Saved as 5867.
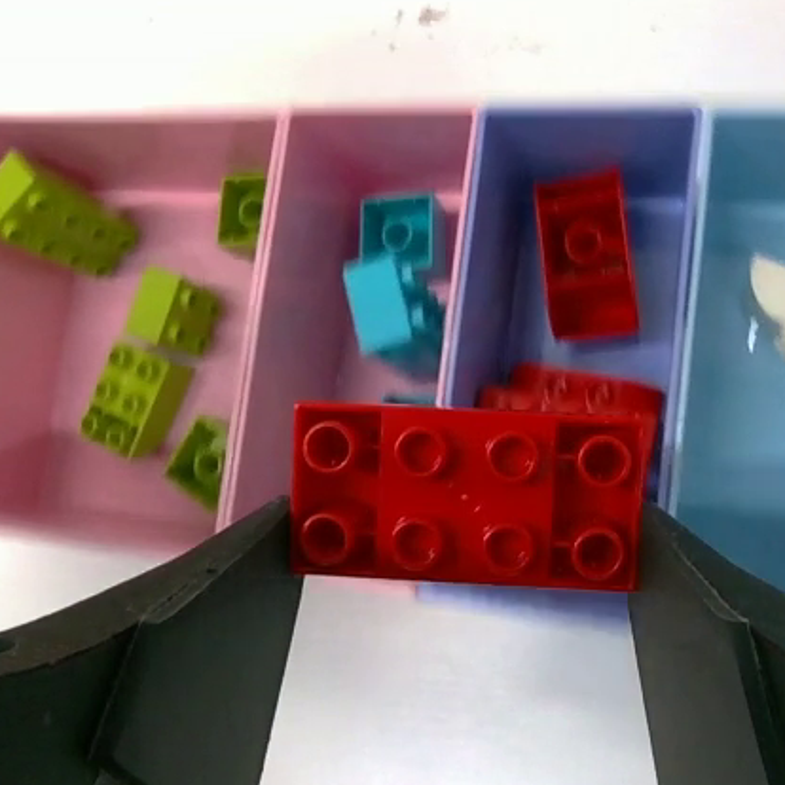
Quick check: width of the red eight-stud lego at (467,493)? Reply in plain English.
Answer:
The span of the red eight-stud lego at (467,493) from edge to edge is 0.031 m.
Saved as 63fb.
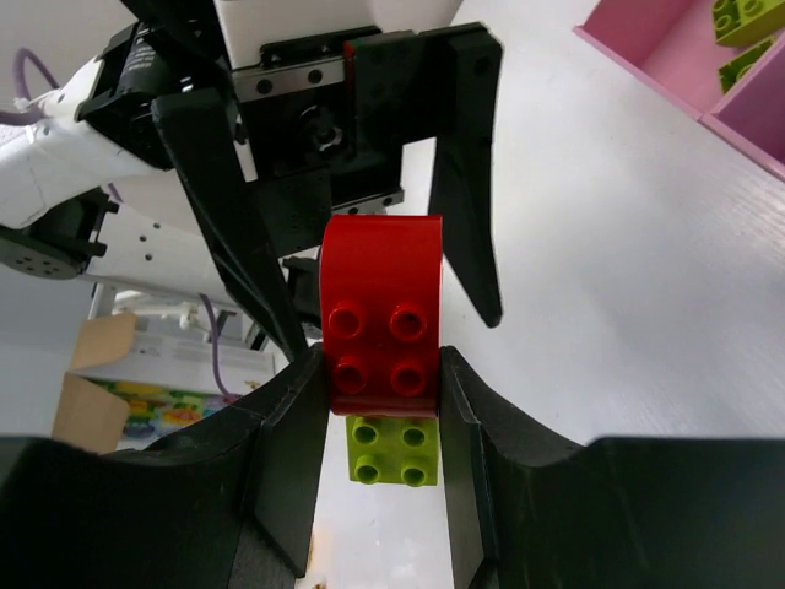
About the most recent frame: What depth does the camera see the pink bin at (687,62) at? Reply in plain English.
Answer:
In camera coordinates, the pink bin at (687,62) has a depth of 0.346 m.
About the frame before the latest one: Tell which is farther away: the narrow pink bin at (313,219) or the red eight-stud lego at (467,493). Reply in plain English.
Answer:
Comparing the red eight-stud lego at (467,493) and the narrow pink bin at (313,219), the more distant object is the narrow pink bin.
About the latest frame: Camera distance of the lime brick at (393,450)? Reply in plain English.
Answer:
In camera coordinates, the lime brick at (393,450) has a depth of 0.158 m.
